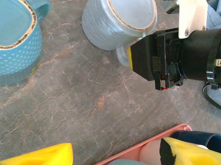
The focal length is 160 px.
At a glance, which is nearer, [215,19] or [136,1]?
[136,1]

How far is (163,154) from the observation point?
8.3cm

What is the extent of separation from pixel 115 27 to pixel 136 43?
3.5cm

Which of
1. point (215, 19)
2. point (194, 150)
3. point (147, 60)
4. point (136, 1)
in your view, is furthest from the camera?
point (215, 19)

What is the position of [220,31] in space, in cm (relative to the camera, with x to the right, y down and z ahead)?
(10.5, -4.9, 15.0)

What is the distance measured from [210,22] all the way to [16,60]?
20.94 inches

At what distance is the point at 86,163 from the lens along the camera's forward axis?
0.244 metres

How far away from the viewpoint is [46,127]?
0.735 feet

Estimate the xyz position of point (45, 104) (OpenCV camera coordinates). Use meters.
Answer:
(-0.093, 0.032, 0.228)

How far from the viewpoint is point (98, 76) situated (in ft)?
0.907

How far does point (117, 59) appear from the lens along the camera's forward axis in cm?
30.2

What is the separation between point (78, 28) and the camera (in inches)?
10.66

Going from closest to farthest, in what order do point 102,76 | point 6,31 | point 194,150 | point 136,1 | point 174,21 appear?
point 194,150 < point 6,31 < point 136,1 < point 102,76 < point 174,21

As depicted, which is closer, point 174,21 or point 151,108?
point 151,108

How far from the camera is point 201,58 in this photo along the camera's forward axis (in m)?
0.156

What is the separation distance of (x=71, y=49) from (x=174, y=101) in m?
0.256

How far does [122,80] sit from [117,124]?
3.19 inches

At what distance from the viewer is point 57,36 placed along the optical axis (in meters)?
0.251

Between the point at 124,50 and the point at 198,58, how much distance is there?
6.13 inches

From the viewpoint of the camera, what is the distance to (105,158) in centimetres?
26.1

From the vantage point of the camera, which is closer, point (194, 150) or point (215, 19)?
point (194, 150)

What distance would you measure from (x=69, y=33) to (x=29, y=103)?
12.5 centimetres

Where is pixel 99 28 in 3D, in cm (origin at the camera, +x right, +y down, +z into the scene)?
(-1.5, -7.8, 23.0)
